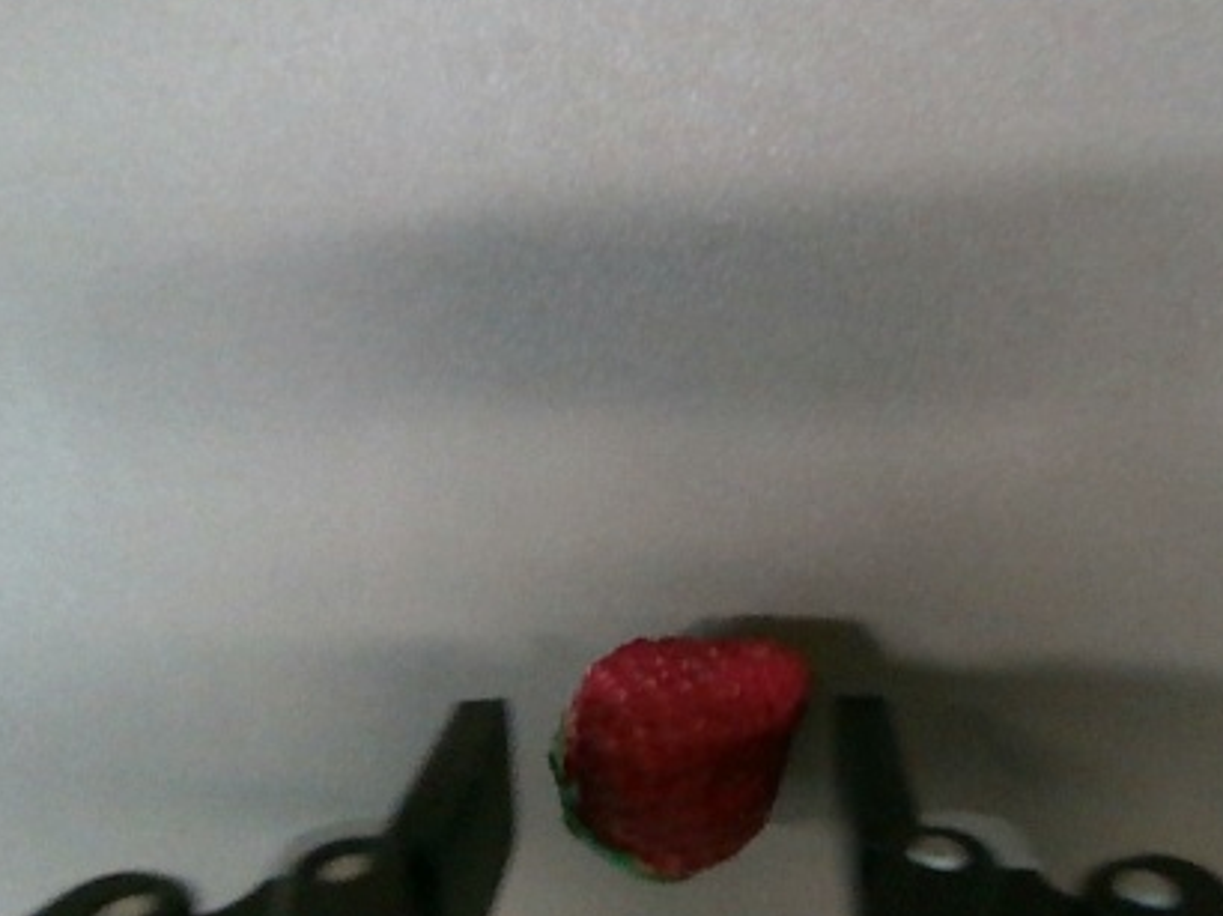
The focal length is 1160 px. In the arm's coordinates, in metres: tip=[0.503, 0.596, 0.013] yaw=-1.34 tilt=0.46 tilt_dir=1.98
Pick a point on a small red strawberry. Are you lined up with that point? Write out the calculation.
Small red strawberry: at (675, 726)
Going straight down, the gripper lands at: (671, 762)
Error right in the image ≈ 0.009 m
Error up in the image ≈ 0.015 m
Image right, in the arm's axes = (cos(yaw), sin(yaw)) = (cos(-1.34), sin(-1.34)) = (0.229, -0.973)
Image up, in the arm's axes = (-sin(yaw), cos(yaw)) = (0.973, 0.229)
Move = error right * image right + error up * image up = 0.009 * (0.229, -0.973) + 0.015 * (0.973, 0.229) = (0.017, -0.005) m
Target = tip + move = (0.503, 0.596) + (0.017, -0.005) = (0.520, 0.591) m
Distance to move = sqrt(0.017^2 + (-0.005)^2) = 0.018 m
Lined up (within 0.02 m)? 0.018 < 0.02, so yes
